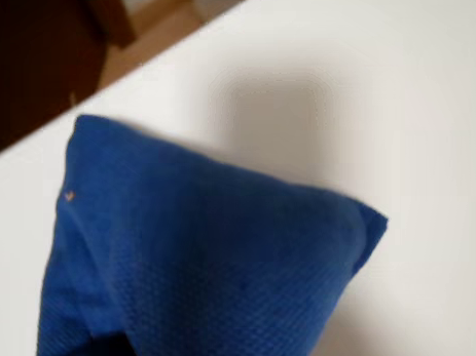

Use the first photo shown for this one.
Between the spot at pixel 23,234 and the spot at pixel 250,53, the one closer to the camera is the spot at pixel 23,234.
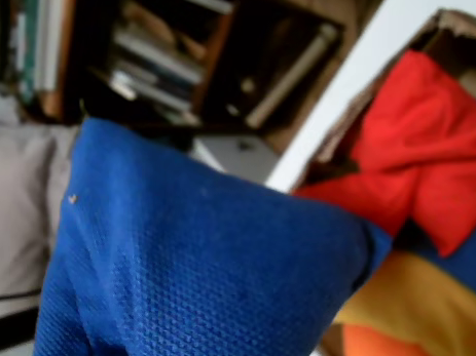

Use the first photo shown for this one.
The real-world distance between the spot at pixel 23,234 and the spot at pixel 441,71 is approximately sixteen centimetres.
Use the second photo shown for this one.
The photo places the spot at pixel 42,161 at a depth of one hundred seven centimetres.
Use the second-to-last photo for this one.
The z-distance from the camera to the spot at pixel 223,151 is thirteen centimetres.
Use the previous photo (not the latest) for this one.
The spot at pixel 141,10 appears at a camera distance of sixty-nine centimetres.
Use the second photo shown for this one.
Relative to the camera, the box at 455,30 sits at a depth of seventeen centimetres.
